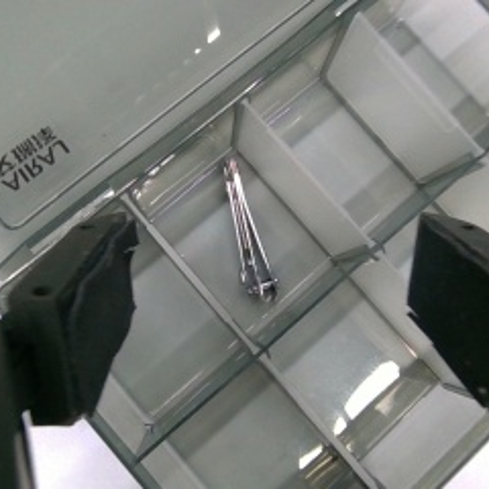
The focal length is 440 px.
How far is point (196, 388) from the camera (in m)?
0.166
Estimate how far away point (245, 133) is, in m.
0.156
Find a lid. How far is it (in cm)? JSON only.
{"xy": [15, 94], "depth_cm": 16.3}
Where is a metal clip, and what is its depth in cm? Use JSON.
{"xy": [257, 280], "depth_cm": 17.1}
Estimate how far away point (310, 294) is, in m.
0.171
